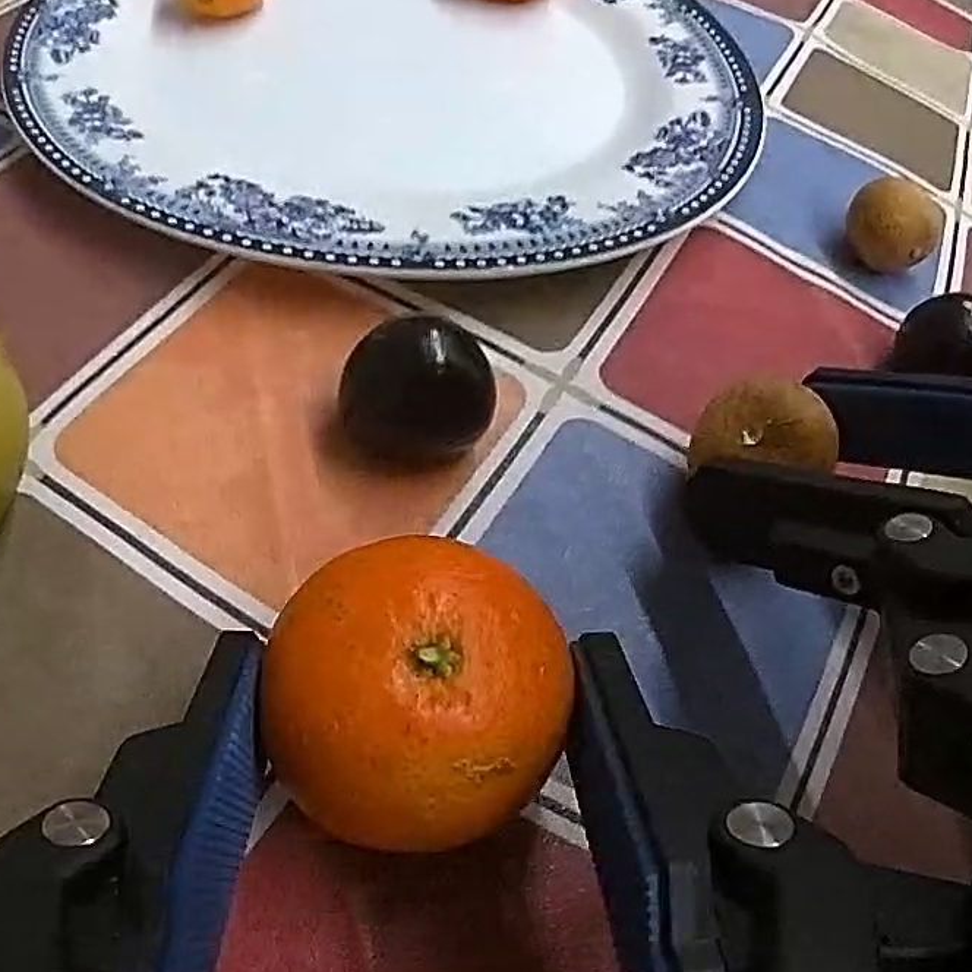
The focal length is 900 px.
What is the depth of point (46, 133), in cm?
19.4
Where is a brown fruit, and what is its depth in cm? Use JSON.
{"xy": [779, 420], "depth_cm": 14.9}
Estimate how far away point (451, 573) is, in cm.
10.7
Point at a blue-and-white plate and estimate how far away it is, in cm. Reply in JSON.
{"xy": [381, 123], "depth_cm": 22.4}
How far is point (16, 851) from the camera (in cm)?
7.0
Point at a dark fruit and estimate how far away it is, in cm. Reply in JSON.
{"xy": [413, 394], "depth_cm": 15.3}
